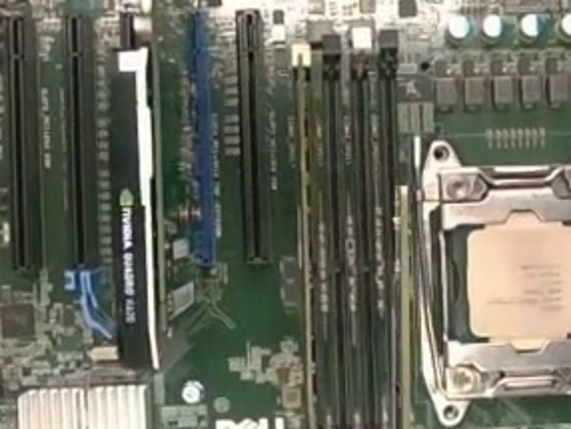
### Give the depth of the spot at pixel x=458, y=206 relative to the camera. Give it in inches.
The depth is 11.0 inches.

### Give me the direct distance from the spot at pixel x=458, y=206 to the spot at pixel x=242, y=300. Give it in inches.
That's roughly 3.3 inches.

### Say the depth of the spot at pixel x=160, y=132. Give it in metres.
I'd say 0.218 metres.

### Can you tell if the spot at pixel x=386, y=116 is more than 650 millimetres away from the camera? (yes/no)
No.

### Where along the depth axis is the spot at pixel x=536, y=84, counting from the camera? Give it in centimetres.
Its depth is about 27.8 centimetres.

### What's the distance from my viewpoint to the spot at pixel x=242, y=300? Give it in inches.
The depth is 11.4 inches.

